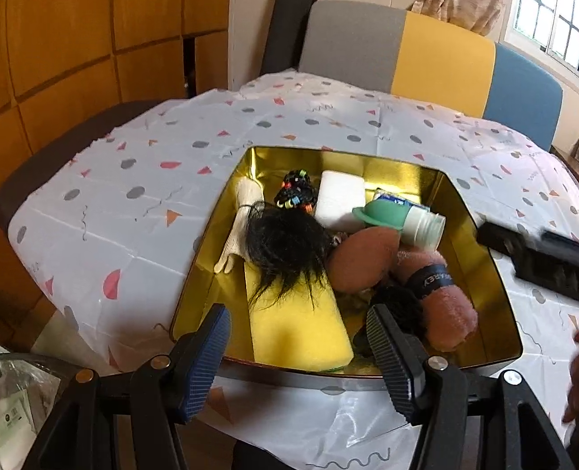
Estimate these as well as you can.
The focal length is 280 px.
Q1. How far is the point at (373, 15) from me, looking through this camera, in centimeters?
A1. Depth: 77.0 centimeters.

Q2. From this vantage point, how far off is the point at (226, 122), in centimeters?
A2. Approximately 52.0 centimeters.

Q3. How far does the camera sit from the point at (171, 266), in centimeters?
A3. Looks like 26.4 centimeters.

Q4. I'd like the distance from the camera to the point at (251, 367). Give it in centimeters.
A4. Close to 15.5 centimeters.

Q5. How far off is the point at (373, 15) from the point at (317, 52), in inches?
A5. It's about 11.1 inches.

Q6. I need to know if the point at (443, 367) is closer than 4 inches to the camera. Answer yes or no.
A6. yes

